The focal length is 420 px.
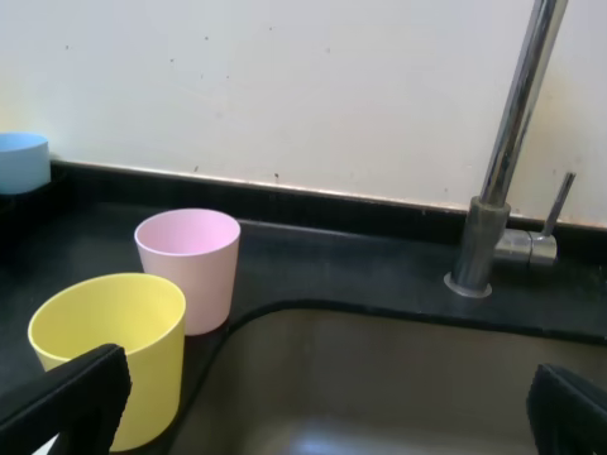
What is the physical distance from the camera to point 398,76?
1.554 feet

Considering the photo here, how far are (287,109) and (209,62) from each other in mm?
105

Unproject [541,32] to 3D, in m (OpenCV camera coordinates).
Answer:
(0.203, -0.166, 0.340)

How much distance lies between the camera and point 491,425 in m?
0.424

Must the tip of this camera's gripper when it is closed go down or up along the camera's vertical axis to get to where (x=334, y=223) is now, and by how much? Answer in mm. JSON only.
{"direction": "up", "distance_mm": 41}

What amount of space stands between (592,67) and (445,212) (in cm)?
23.0

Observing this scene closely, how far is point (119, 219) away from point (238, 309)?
0.246 metres

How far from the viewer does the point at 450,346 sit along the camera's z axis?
39.8 cm

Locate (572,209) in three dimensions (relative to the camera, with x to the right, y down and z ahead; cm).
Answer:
(34.9, -2.4, 51.6)

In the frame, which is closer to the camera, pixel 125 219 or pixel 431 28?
pixel 431 28

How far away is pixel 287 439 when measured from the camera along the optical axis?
0.405 m

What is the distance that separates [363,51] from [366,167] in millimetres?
136

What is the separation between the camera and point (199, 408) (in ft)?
0.974

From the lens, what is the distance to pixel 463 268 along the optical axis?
42.8cm

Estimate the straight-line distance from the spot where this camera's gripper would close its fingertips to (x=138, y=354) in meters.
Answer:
0.150

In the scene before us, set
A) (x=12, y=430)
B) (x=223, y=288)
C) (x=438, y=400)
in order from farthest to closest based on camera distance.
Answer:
1. (x=438, y=400)
2. (x=223, y=288)
3. (x=12, y=430)

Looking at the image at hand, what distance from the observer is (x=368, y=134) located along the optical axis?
0.504 metres

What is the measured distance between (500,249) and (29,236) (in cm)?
51.0

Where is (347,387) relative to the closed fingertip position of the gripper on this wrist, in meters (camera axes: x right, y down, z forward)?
(0.040, 0.132, 0.332)

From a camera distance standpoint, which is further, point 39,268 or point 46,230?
point 46,230

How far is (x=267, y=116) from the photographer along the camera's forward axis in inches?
20.16

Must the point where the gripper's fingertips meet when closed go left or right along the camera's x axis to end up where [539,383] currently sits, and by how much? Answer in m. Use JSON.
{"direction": "right", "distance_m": 0.048}

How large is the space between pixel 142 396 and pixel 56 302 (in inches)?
2.98

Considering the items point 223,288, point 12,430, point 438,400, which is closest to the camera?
point 12,430

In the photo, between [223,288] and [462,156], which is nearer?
[223,288]

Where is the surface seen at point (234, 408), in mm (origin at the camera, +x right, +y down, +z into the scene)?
(-59, 157, 361)

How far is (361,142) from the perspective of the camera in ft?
1.669
